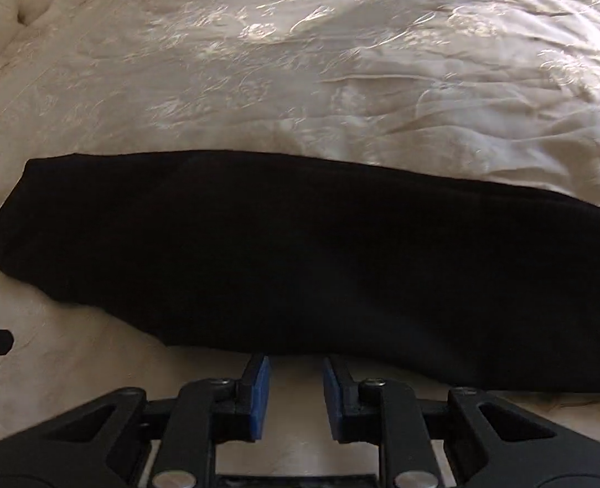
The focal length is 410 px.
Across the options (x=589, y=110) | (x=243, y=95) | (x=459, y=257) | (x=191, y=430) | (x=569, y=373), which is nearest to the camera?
(x=191, y=430)

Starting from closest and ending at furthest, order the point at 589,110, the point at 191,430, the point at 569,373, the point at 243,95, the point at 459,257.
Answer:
the point at 191,430
the point at 569,373
the point at 459,257
the point at 589,110
the point at 243,95

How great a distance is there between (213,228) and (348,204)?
9.7 centimetres

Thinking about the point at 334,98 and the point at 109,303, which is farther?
the point at 334,98

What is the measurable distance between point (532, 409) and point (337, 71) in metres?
0.346

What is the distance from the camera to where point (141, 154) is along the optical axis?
1.243 ft

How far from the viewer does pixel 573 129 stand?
0.271 metres

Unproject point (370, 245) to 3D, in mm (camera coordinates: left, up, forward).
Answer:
(-44, -1, 257)

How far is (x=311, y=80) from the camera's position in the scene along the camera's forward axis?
15.44 inches

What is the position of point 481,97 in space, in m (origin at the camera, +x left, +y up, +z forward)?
(-0.156, 0.127, 0.316)

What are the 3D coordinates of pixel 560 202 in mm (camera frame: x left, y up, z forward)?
(-175, 30, 237)

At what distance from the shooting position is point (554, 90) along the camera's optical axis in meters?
0.302

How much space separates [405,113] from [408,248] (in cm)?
13.7

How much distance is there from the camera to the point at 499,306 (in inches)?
8.36

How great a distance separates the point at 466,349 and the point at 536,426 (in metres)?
0.145

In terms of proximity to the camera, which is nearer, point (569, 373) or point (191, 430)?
point (191, 430)

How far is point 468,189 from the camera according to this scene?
10.35 inches

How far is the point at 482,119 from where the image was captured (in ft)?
0.994

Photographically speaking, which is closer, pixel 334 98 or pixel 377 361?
pixel 377 361

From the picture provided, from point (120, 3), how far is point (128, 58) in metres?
0.314

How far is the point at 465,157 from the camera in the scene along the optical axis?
0.933ft

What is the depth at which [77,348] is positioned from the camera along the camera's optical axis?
0.923 ft

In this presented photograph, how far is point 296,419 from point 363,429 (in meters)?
0.131
